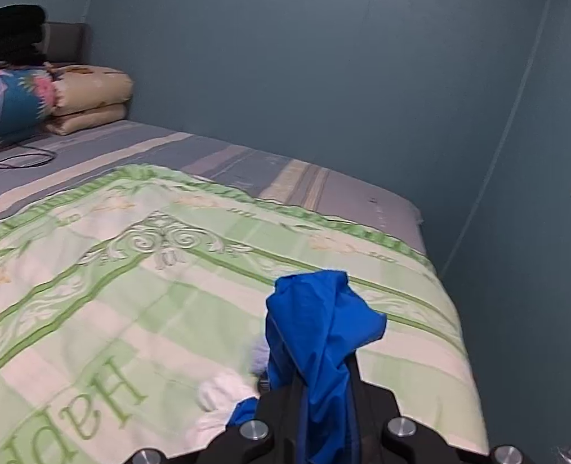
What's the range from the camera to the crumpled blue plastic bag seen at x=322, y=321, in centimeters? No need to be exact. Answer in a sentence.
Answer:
The camera is separated from the crumpled blue plastic bag seen at x=322, y=321 by 10 cm.
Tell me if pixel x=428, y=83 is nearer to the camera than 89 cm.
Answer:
No.
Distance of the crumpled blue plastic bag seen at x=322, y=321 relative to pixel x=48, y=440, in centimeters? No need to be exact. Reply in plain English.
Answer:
Straight-line distance, pixel x=48, y=440 to the crumpled blue plastic bag seen at x=322, y=321: 33 cm.
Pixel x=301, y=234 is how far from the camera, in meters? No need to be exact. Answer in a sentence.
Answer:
Along the camera's viewing axis, pixel x=301, y=234 is 0.80 m out.
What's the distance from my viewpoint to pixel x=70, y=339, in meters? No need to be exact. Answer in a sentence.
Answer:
Pixel x=70, y=339 lies at roughly 0.38 m from the camera.
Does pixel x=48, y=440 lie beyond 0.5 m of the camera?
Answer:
No.
